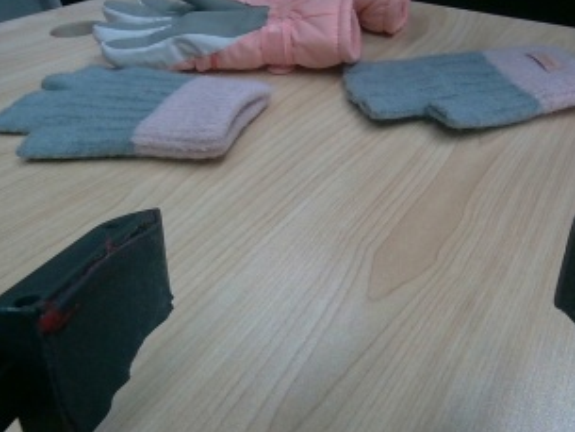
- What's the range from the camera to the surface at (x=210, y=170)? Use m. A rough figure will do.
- around 0.22 meters
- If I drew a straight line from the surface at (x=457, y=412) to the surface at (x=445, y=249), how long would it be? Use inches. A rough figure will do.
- around 3 inches
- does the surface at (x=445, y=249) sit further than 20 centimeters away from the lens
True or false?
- false
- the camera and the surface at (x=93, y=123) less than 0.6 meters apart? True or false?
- true
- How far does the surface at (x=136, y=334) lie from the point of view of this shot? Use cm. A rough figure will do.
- around 8 centimeters
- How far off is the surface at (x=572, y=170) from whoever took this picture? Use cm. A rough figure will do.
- around 20 centimeters
